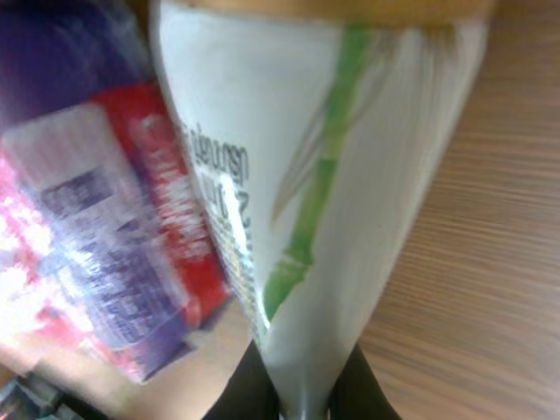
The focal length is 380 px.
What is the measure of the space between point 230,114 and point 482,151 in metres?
0.057

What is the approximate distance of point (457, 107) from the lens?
8.1cm

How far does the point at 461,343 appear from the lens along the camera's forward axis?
0.386 feet

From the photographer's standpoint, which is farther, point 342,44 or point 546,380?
point 546,380

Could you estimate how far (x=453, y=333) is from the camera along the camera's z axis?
4.61 inches

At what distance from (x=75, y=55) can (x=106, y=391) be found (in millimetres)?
458

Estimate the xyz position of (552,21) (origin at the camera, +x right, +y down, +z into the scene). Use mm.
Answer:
(49, -34, 65)

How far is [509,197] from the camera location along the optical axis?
3.36 inches

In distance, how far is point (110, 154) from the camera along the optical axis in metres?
0.109

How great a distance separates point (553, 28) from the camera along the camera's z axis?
65 mm

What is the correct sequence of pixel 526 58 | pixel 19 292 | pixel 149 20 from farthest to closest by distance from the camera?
pixel 19 292, pixel 149 20, pixel 526 58

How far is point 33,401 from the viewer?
1.919ft

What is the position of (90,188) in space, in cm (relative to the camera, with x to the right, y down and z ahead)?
(-5.2, -0.6, 10.6)

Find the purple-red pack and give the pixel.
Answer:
(58, 222)

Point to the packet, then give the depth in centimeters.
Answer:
(315, 175), 7.9 centimeters

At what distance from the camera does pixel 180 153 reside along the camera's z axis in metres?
0.126

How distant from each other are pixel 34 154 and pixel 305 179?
69mm

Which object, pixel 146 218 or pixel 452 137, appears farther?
pixel 146 218
